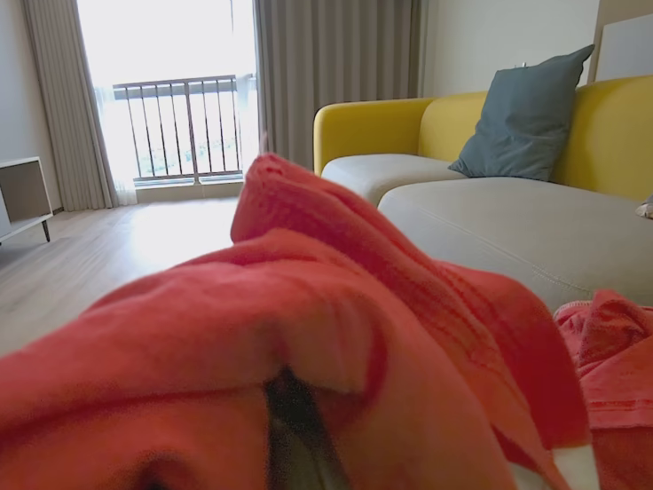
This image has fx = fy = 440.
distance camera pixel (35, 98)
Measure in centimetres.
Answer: 268.7 centimetres
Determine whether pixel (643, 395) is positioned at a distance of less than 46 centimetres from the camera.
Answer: yes
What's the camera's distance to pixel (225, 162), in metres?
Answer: 3.336 metres
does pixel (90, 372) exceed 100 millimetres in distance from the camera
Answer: no
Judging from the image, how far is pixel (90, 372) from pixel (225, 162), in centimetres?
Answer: 342.8 centimetres
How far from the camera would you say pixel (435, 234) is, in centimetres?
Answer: 116.9 centimetres
